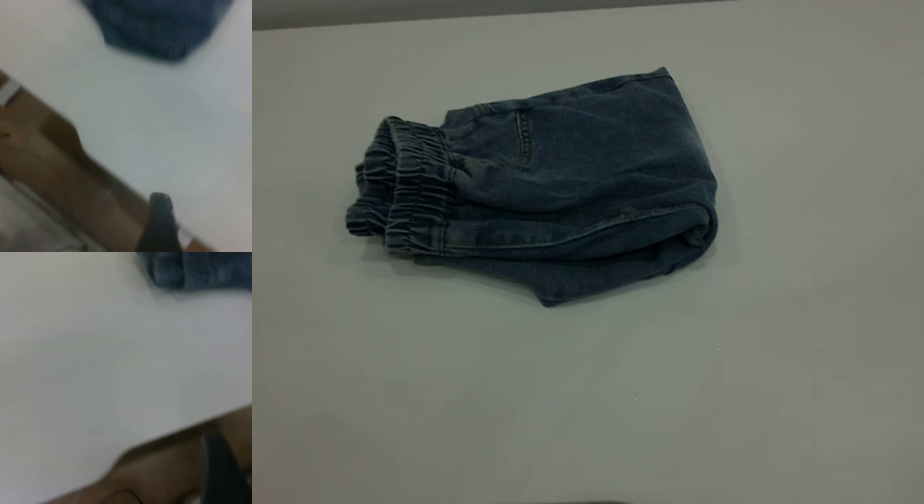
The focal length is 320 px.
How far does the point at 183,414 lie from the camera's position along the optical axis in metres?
0.490

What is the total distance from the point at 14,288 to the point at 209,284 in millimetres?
300

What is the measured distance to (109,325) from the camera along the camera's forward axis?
501mm

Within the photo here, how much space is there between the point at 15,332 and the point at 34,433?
0.155m

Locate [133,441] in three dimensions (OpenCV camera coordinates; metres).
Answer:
(0.012, 0.096, 0.486)

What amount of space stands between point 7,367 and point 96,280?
19.1 centimetres

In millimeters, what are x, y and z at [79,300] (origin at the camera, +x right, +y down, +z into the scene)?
(-74, -123, 511)

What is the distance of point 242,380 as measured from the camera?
0.497m

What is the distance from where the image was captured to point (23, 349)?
0.493 metres

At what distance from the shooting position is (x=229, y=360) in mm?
496

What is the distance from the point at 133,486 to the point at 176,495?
174mm

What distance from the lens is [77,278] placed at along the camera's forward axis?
1.704 feet

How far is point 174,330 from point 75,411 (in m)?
0.197

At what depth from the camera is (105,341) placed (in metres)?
0.497

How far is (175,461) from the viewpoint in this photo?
1.310 metres

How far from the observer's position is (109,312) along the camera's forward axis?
505 millimetres

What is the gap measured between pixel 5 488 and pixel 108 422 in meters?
0.172

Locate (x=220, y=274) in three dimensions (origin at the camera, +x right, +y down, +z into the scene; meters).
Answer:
(0.141, -0.153, 0.478)
